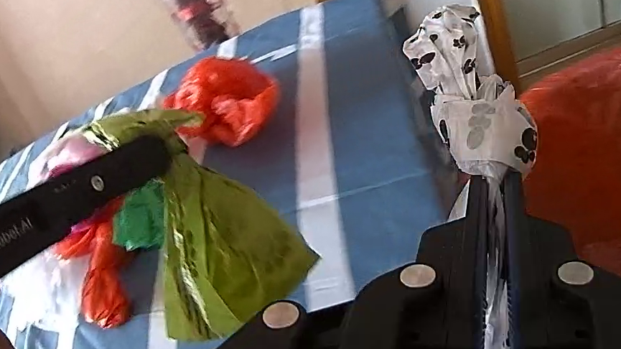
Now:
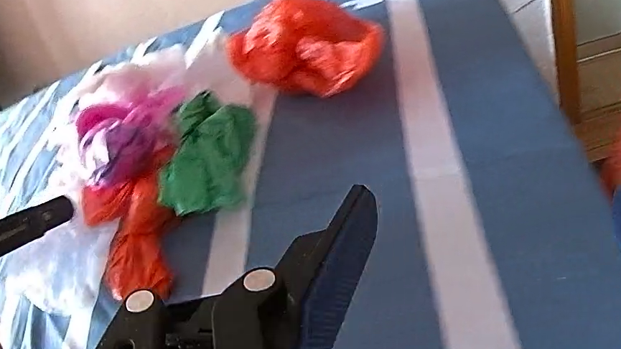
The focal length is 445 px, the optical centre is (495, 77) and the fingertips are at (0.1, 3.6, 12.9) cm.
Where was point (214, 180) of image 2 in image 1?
[155, 221]
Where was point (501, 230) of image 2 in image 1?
[360, 251]
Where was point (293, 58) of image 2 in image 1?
[211, 114]
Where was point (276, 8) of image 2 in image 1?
[196, 71]
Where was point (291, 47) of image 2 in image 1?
[208, 105]
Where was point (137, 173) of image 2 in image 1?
[98, 219]
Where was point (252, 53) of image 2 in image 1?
[180, 112]
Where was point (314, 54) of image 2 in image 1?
[225, 111]
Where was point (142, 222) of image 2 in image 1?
[105, 259]
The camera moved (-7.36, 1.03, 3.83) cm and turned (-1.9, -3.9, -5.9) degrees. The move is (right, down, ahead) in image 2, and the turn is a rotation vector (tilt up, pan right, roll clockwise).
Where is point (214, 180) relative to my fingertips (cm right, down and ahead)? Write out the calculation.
In image 1: (155, 221)
Lens distortion: too large to triangulate
Depth by eye ≈ 22.2 cm
Right of the camera ≈ -16.9 cm
Down from the camera ≈ 6.2 cm
Offset = (right, down, depth) - fingertips = (-16.9, 6.2, 22.2) - (0.1, 3.6, 12.9) = (-17.0, 2.6, 9.3) cm
Between the fingers? no
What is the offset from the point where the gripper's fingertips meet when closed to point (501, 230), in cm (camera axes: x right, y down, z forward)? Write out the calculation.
In image 1: (360, 251)
Lens distortion: too large to triangulate
Depth by eye ≈ 20.1 cm
Right of the camera ≈ 0.3 cm
Down from the camera ≈ 7.2 cm
Offset = (right, down, depth) - fingertips = (0.3, 7.2, 20.1) - (0.1, 3.6, 12.9) = (0.2, 3.6, 7.2) cm
Between the fingers? no
